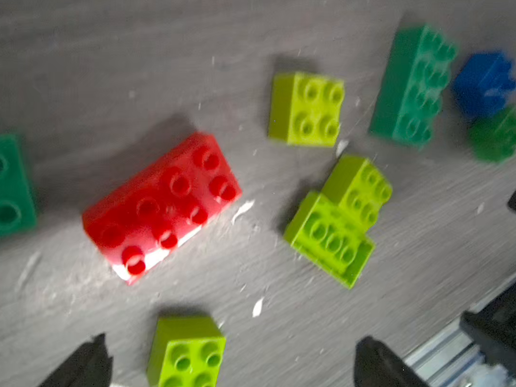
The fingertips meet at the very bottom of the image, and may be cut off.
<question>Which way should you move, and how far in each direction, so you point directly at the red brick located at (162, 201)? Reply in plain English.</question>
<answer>Shift 0.026m to the left and 0.019m up.</answer>
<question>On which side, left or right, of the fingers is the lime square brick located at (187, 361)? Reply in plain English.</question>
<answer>Left, I think.</answer>
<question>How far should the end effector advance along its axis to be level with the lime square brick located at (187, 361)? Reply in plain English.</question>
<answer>Roughly 0.039m.</answer>
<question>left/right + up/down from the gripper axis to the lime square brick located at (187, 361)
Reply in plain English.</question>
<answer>Go 0.018m to the left and 0.055m down.</answer>
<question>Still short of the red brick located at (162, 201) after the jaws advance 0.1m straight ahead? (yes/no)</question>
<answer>No.</answer>
